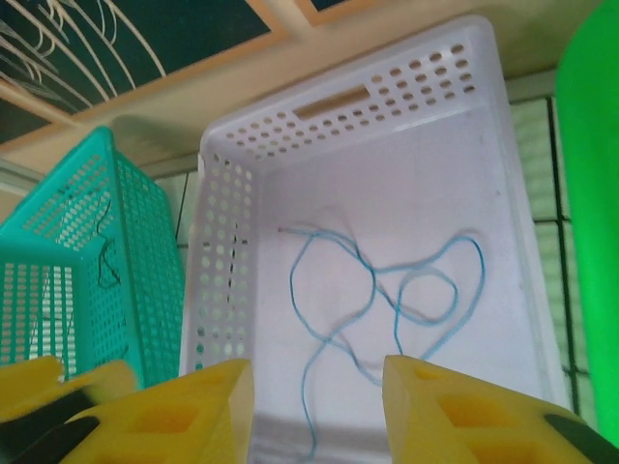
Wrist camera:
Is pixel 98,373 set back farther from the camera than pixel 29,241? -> No.
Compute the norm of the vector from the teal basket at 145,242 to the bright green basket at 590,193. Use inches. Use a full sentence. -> The teal basket at 145,242 and the bright green basket at 590,193 are 14.4 inches apart.
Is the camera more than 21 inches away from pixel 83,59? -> No.
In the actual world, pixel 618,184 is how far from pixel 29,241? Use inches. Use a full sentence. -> Pixel 618,184 and pixel 29,241 are 24.7 inches apart.
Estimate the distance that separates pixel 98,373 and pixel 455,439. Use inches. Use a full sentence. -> Pixel 98,373 and pixel 455,439 sit about 6.7 inches from each other.
